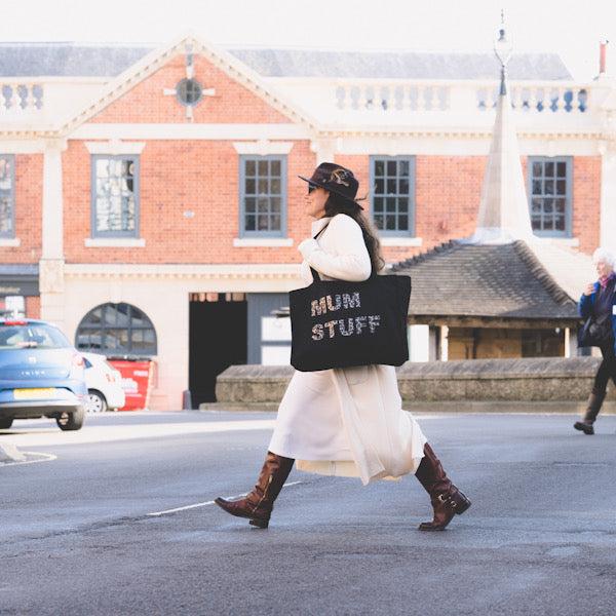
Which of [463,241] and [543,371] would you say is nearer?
[543,371]

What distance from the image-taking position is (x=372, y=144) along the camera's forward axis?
41219 millimetres

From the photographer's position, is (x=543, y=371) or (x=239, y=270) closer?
(x=543, y=371)

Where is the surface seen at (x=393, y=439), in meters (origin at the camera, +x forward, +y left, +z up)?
(8.06, -0.40, -0.62)

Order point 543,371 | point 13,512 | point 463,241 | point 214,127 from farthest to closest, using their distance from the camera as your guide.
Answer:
point 214,127
point 463,241
point 543,371
point 13,512

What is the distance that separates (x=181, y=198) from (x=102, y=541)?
33.1m

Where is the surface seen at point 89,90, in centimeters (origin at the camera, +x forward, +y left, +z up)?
(4131, 523, 520)

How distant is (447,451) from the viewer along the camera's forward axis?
571 inches

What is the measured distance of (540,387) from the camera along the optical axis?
80.2 feet

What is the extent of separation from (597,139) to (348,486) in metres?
31.7

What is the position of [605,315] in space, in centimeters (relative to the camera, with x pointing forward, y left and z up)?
(1616, -278, -7)

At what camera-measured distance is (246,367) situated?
30047mm

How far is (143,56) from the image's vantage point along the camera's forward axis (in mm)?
44500

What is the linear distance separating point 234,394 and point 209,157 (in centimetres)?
1232

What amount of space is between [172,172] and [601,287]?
83.9ft

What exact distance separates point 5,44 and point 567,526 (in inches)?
1688

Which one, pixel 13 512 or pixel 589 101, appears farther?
pixel 589 101

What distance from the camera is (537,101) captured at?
4234cm

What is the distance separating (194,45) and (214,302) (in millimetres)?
6617

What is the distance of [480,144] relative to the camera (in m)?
41.5

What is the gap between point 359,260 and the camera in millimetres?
8156

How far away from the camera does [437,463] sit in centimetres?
830

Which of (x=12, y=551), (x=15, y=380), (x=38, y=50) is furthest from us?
(x=38, y=50)
